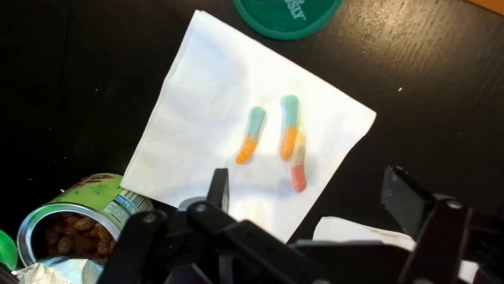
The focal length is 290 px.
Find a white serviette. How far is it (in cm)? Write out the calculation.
Position in the image: (188, 129)
Edges: (158, 97), (333, 174)
Size in the image = √((333 − 158)² + (174 − 97)²) = 191 px
Actual size ≈ 16.7 cm
Depth = focal length × actual size / size in the image = 290 × 16.7 / 191 = 25.4 cm
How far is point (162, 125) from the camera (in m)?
0.254
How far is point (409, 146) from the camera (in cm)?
24.9
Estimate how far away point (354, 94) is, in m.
0.238
